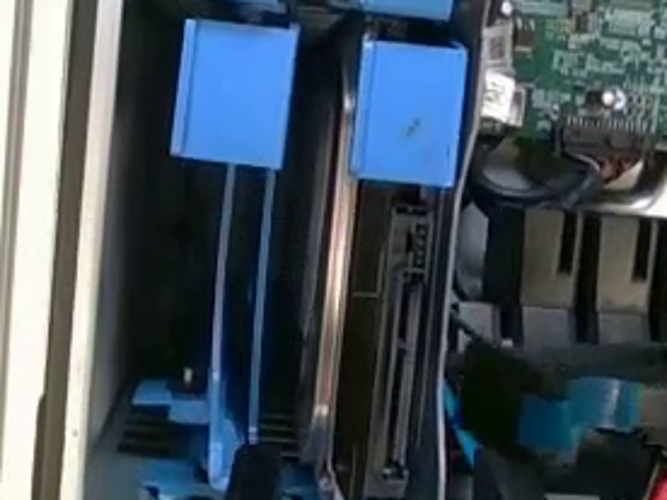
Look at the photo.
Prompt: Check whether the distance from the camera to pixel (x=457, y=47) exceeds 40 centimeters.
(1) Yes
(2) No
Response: 2

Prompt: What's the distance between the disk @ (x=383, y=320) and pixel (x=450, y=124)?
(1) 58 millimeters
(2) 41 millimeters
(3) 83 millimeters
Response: 2

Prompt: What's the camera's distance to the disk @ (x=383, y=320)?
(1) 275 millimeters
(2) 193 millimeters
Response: 2

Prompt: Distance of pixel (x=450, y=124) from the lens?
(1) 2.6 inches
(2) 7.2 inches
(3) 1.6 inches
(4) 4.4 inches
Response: 2

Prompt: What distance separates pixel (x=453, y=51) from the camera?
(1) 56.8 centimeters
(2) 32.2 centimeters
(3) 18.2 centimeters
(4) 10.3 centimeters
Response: 3

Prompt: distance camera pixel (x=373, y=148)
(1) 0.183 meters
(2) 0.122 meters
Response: 1

